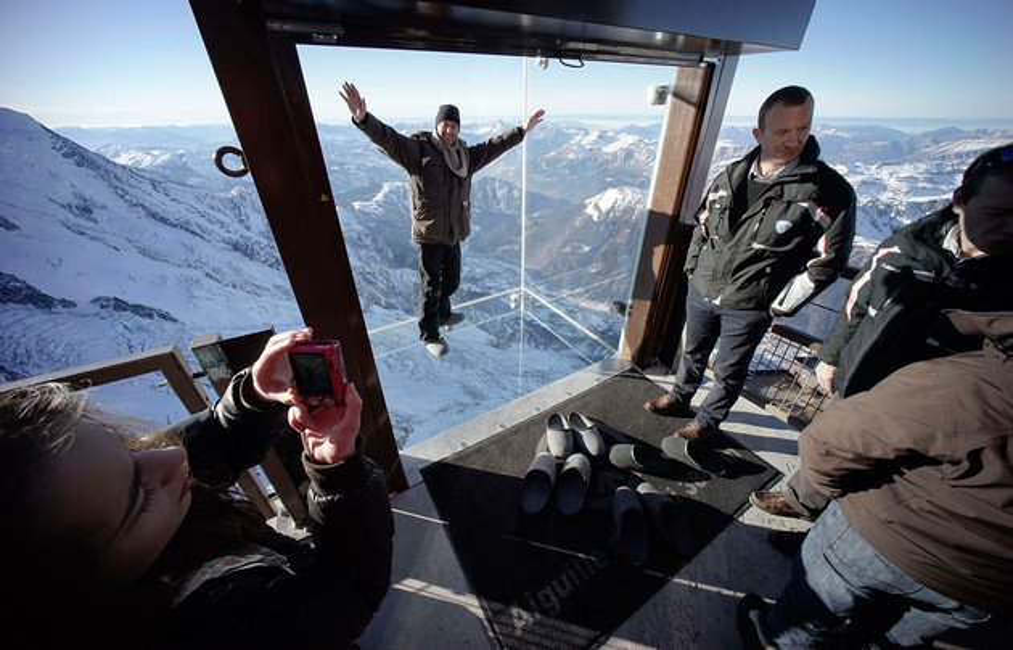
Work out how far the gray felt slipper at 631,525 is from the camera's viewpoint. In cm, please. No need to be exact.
118 centimeters from the camera.
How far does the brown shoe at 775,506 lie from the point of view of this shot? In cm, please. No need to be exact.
Close to 125 centimeters.
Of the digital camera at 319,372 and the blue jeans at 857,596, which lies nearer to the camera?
It's the digital camera.
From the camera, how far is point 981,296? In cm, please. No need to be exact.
It's about 81 centimeters away.
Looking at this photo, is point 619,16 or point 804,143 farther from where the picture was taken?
Point 804,143.
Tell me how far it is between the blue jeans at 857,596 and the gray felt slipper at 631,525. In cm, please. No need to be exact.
52 centimeters or so.
